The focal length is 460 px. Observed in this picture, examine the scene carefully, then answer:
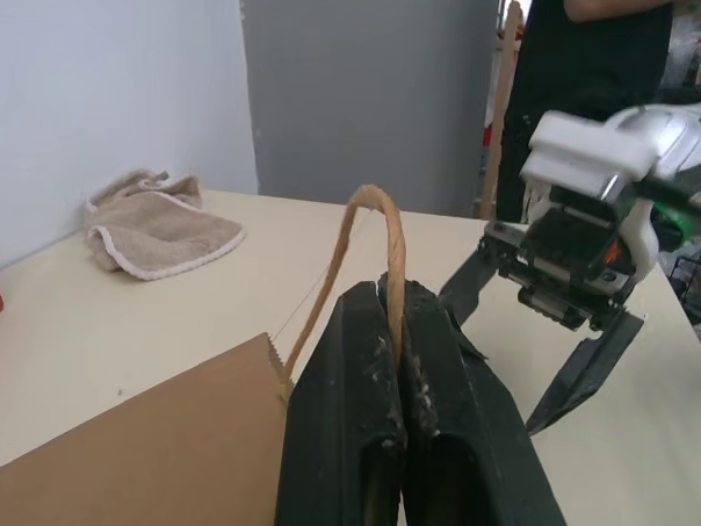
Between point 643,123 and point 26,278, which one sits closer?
point 643,123

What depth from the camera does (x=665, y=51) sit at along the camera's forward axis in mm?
879

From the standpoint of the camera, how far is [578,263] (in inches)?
7.84

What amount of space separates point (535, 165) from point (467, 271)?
7.1cm

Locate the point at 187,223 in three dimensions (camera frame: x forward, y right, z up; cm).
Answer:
(62.6, -22.3, 5.4)

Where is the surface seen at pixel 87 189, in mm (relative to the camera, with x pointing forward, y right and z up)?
(651, -378, 105)

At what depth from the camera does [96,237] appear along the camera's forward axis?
551 millimetres

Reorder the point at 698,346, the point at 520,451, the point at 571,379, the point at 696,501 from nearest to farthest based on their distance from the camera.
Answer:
the point at 520,451, the point at 571,379, the point at 696,501, the point at 698,346

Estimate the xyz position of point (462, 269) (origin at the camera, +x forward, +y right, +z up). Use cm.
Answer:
(23.5, 5.7, -0.4)

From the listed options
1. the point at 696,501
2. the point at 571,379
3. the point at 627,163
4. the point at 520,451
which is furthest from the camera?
the point at 696,501

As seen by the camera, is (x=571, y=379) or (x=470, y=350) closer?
(x=470, y=350)

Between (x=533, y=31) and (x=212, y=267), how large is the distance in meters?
0.777

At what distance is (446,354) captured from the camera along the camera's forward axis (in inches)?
2.60

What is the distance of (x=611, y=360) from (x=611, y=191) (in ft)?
0.271

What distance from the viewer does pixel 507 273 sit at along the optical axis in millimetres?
240

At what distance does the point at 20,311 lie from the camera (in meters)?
0.479

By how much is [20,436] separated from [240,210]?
1.447 ft

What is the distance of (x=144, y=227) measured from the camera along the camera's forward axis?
0.597 m

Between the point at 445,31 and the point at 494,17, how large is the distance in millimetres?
111

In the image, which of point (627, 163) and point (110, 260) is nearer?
point (627, 163)

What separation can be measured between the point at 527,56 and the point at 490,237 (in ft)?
2.742

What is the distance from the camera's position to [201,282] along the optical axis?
20.95 inches

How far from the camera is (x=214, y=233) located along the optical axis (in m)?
0.617
